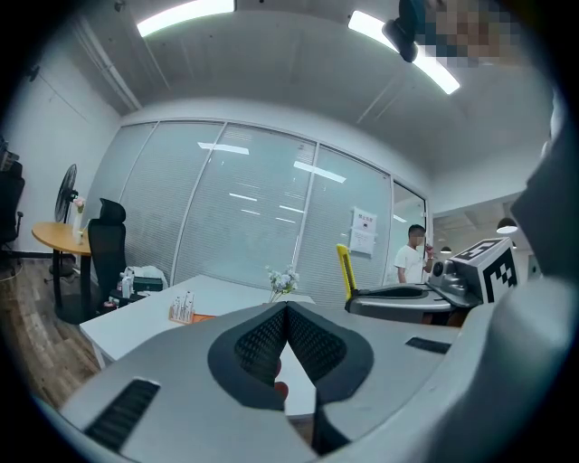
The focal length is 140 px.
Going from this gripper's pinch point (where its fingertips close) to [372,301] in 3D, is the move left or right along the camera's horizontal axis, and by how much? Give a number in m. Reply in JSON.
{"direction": "right", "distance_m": 0.076}

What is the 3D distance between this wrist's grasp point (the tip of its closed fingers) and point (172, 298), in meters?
0.799

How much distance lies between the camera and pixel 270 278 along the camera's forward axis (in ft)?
1.859

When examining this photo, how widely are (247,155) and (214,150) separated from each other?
370 millimetres

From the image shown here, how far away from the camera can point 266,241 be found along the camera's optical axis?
3.939 feet

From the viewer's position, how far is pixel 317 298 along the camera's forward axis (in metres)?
1.224

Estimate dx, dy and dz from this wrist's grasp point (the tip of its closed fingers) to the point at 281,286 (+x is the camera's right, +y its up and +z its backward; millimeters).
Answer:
(-39, -163, -404)

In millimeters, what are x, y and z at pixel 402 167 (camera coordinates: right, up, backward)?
(1775, 1007, -1680)

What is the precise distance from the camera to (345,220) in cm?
136.6

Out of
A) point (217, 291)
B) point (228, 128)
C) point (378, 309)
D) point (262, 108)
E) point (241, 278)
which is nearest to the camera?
point (378, 309)

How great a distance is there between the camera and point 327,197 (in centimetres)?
135.9

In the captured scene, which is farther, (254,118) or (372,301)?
(254,118)

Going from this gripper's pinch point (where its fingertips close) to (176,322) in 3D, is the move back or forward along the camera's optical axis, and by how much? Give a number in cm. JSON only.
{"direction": "forward", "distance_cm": 27.8}

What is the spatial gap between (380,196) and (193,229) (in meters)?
2.103

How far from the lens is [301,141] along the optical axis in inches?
54.76

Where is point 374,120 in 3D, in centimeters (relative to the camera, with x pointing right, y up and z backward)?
(128.1, 168.5, -153.5)

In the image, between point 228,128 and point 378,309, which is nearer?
point 378,309

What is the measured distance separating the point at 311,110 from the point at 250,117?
841 mm

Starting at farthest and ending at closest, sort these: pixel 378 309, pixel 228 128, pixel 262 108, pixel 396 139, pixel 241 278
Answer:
1. pixel 396 139
2. pixel 262 108
3. pixel 228 128
4. pixel 241 278
5. pixel 378 309

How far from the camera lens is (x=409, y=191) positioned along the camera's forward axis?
1.674 meters

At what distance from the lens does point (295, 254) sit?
122.8 cm

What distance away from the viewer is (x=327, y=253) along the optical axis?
50.86 inches

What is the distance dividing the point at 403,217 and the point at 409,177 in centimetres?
75.8

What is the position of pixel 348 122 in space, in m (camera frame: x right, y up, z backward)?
(0.857, 1.585, -1.581)

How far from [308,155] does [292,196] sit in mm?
534

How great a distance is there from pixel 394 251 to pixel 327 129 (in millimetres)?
1783

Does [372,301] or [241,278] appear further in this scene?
[241,278]
